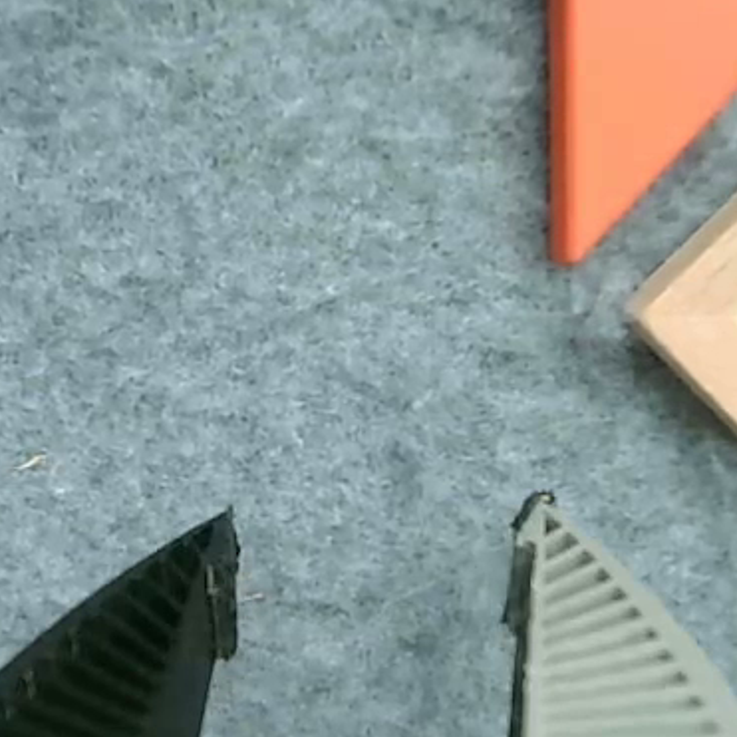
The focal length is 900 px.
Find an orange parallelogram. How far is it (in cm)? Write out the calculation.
Pixel: (652, 10)
Edge pixels: (551, 98), (730, 98)
Apparent size = 730 - 551 = 179 px
True size: about 2.3 cm
Distance from the camera = focal length * true size / apparent size = 900 * 2.3 / 179 = 11.6 cm
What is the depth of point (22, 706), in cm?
8.8
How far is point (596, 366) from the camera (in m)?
0.136
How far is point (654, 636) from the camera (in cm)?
9.4
